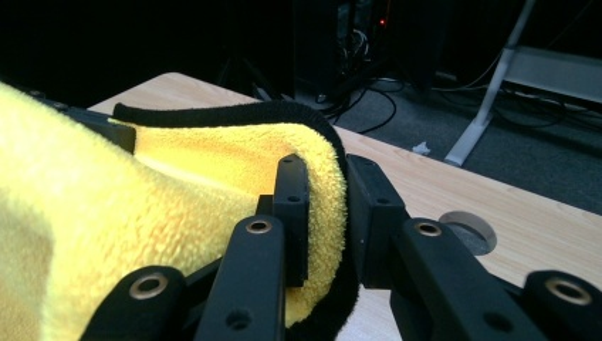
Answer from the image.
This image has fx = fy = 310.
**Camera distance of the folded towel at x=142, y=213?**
around 3.6 inches

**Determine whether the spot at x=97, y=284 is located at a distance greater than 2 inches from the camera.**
yes

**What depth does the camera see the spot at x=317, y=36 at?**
around 52.9 inches

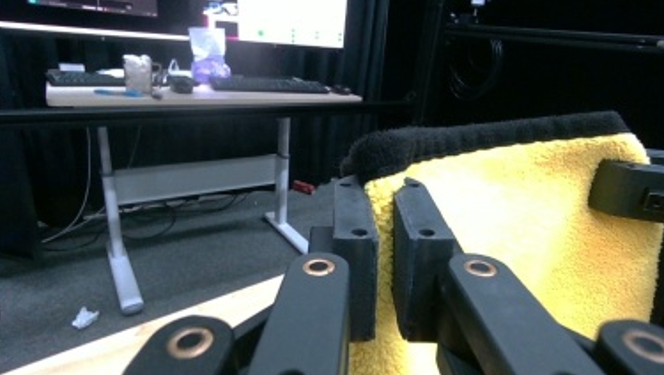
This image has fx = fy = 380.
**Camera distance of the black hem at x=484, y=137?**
around 5.2 inches

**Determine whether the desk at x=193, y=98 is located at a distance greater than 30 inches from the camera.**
yes

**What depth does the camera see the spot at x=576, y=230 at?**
around 6.4 inches

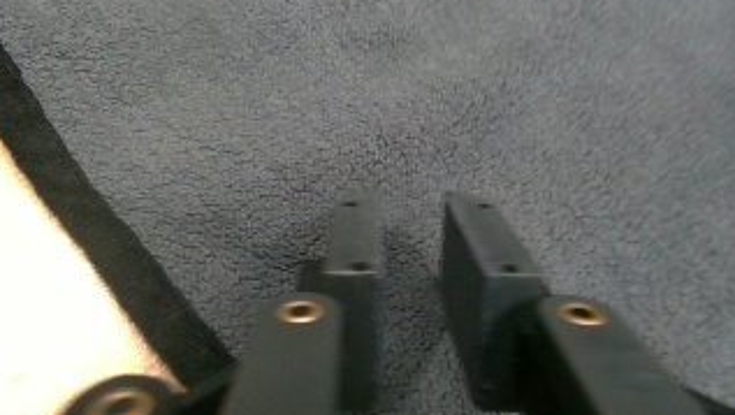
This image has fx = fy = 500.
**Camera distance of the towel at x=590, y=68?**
around 6.7 inches

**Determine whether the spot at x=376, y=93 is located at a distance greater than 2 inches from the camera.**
yes

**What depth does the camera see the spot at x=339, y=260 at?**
around 3.0 inches

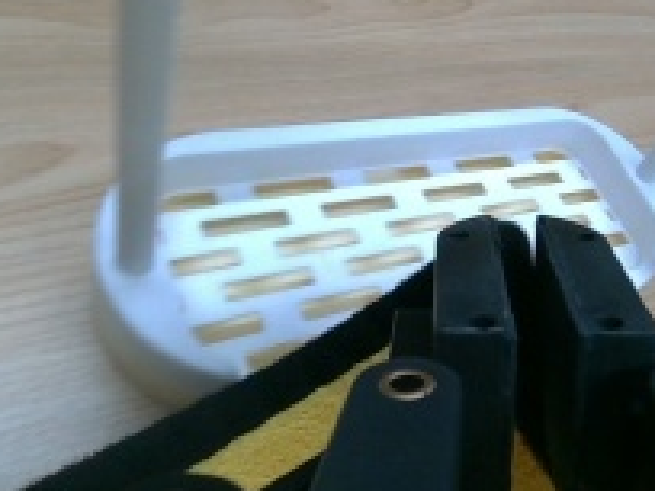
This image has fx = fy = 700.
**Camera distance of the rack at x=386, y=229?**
around 7.4 inches

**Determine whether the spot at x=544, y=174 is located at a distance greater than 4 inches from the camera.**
yes

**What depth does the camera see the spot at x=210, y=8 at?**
around 9.4 inches

